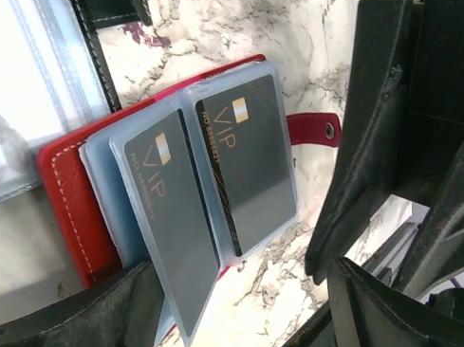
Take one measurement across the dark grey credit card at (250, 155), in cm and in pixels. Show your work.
Actual size ≈ 8.3 cm
Edge pixels: (232, 87), (272, 233)
Apparent size = √((272 − 232)² + (233 − 87)²) = 151 px
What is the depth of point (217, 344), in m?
0.221
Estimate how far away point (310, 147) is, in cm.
30.0
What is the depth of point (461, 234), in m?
0.159
